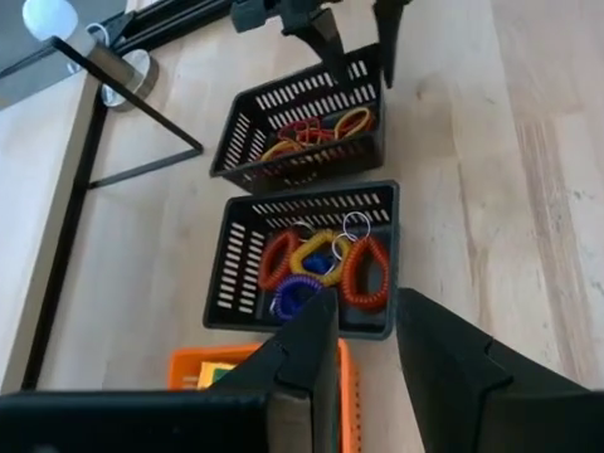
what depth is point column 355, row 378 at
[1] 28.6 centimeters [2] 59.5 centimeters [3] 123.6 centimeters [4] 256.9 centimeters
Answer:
[1] 28.6 centimeters
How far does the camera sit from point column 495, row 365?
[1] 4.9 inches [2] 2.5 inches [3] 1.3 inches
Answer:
[2] 2.5 inches
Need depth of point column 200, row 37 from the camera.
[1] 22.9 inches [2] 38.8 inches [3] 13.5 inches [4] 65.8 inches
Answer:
[1] 22.9 inches
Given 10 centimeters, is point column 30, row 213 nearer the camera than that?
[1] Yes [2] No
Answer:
[2] No
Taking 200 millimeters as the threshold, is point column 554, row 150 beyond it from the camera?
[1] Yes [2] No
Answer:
[1] Yes
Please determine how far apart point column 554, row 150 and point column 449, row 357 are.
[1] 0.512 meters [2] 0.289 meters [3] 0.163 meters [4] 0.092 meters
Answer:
[2] 0.289 meters
